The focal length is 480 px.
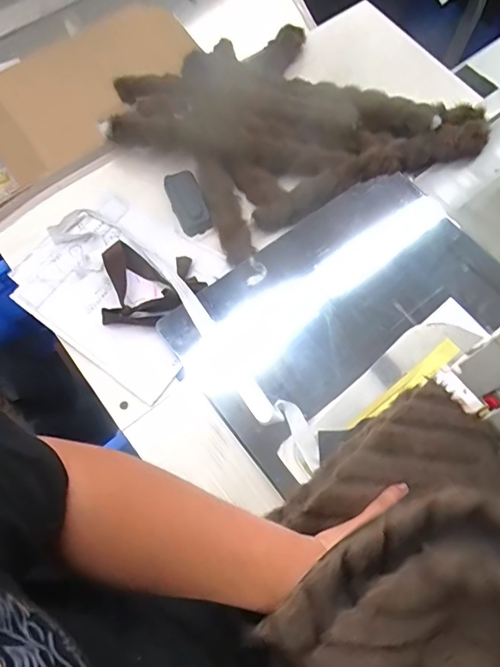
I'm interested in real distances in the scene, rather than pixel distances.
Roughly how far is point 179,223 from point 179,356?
8.15 inches

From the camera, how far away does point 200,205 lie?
2.407 ft

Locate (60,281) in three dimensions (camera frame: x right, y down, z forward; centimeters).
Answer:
(-27.6, -7.6, 70.4)

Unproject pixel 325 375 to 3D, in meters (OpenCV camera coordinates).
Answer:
(0.103, 0.057, 0.662)

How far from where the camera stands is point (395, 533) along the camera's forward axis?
0.33m

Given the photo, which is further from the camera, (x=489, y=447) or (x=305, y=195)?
(x=305, y=195)

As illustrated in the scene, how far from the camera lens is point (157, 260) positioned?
72.1 centimetres

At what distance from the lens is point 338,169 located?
2.416 ft

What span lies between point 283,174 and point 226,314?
238 millimetres

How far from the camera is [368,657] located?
351 millimetres

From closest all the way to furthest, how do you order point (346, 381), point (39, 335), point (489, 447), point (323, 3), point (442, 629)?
1. point (442, 629)
2. point (489, 447)
3. point (346, 381)
4. point (39, 335)
5. point (323, 3)

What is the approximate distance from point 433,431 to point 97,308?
1.528 feet

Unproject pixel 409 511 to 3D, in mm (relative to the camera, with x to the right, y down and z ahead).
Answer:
(109, 122, 330)

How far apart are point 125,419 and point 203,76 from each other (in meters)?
0.54

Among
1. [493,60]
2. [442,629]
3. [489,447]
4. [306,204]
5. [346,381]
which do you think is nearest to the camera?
[442,629]

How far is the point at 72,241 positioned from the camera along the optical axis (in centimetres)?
72.7

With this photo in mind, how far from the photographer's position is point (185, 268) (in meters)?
0.72

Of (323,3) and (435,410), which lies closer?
(435,410)

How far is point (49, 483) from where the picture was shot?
1.135 ft

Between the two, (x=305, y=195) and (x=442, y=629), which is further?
(x=305, y=195)

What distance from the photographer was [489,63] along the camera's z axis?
974mm

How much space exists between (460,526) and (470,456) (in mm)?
184

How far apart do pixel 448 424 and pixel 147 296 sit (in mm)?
419
